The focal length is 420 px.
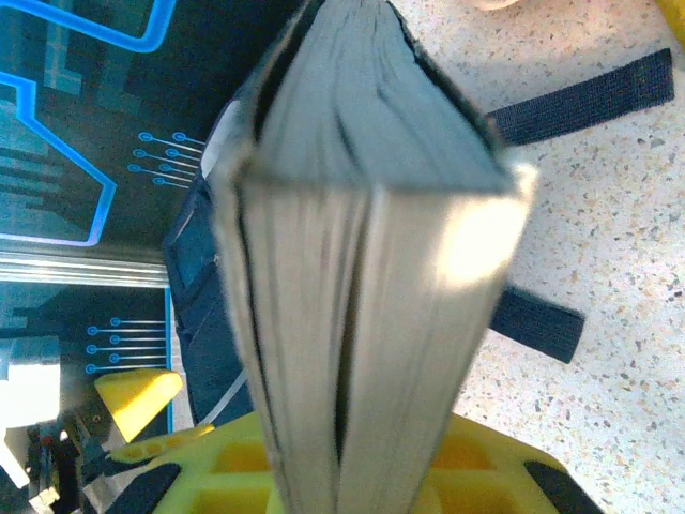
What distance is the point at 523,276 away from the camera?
9.31 inches

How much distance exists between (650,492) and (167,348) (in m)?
0.86

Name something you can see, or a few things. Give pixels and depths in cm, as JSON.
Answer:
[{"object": "thick black book", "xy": [364, 268], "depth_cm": 4.5}]

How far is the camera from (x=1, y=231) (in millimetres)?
691

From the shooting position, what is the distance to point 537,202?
234 millimetres

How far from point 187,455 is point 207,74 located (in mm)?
506

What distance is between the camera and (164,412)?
2.681 ft

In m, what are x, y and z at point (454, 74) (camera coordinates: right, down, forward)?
(0.077, -0.131, 0.292)

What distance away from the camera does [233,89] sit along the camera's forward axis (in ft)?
1.68

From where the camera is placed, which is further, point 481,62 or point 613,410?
point 481,62

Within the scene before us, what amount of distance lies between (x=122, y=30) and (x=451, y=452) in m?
0.50

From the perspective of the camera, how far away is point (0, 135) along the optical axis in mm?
515

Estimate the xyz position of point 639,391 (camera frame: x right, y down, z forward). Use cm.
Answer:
(13.3, 5.8, 18.6)

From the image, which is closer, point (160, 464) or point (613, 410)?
point (160, 464)

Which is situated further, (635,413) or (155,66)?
(155,66)

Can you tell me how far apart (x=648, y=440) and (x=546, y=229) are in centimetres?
10.9

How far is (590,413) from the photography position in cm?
20.2

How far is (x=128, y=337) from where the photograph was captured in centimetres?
83.5
